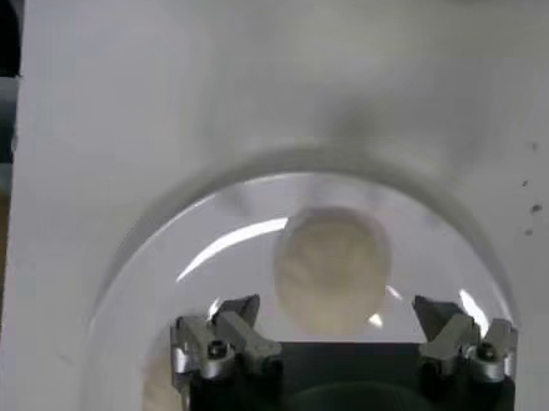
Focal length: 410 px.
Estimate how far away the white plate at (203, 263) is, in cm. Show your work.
Actual size ≈ 26.8 cm
Edge pixels: (89, 338), (453, 229)
Size in pixels = √((453 - 89)² + (338 - 229)²) = 380 px
Depth = focal length × actual size / size in pixels = 410 × 26.8 / 380 = 28.9 cm
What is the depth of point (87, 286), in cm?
30.0
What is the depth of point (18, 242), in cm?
29.6
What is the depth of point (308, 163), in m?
0.316
